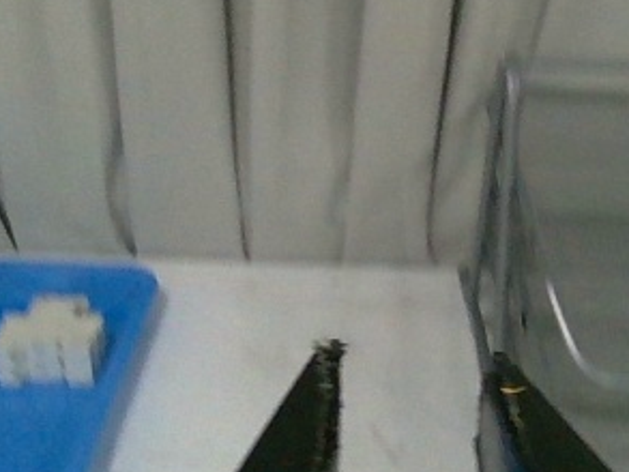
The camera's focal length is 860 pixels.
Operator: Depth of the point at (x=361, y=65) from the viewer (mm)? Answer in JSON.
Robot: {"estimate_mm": 668}
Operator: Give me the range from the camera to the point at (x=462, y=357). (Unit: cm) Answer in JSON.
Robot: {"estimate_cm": 69.8}
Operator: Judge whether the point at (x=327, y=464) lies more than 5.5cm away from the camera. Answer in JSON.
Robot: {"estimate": true}
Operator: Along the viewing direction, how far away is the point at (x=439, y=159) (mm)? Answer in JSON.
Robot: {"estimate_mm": 719}
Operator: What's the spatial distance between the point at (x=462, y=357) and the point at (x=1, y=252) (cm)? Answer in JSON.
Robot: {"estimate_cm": 43.0}
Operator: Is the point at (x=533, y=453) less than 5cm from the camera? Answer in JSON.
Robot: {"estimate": false}
